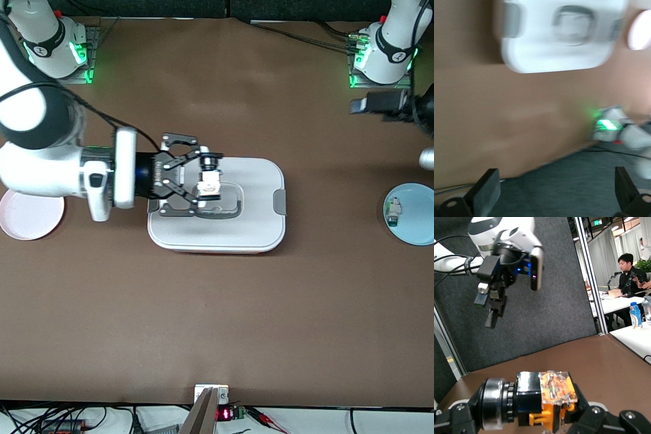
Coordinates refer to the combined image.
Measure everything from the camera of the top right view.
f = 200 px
How far away from the viewer does the box near 559,50 sit in mm? 500
